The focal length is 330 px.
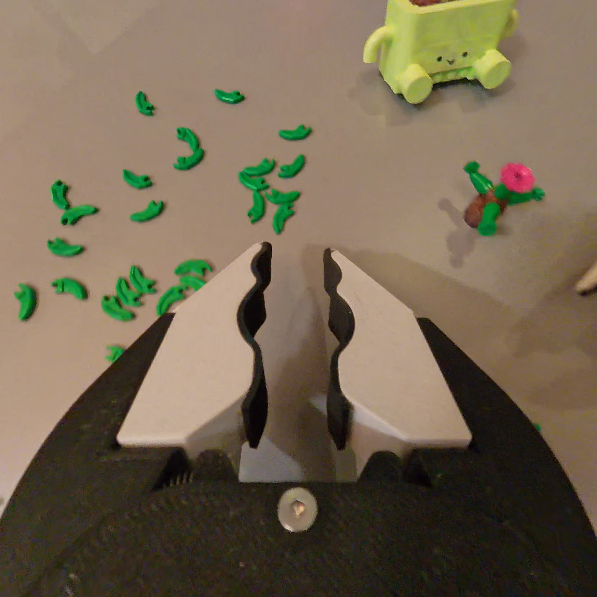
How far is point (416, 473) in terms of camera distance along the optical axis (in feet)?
0.212

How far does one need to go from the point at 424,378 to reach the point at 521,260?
5.48 inches

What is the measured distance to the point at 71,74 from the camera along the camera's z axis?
21.3cm

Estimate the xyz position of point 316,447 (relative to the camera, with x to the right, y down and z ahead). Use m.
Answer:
(0.008, 0.067, 0.153)

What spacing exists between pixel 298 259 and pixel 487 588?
14.7 cm

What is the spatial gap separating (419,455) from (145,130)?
0.223 m

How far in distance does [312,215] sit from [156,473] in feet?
0.491

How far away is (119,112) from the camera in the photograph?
20.4 cm

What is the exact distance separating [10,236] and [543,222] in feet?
0.962

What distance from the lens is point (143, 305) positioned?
0.562 feet

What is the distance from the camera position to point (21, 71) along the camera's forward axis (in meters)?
0.214

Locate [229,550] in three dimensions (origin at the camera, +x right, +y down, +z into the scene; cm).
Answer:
(-0.9, 3.5, 4.8)

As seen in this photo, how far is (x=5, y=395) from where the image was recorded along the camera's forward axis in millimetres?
161

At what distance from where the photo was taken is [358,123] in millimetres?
200

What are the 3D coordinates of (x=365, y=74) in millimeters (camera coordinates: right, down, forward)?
(45, -147, 210)

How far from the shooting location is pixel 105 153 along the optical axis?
196mm

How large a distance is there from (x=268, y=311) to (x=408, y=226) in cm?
9.0

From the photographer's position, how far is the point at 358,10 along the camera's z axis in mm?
225
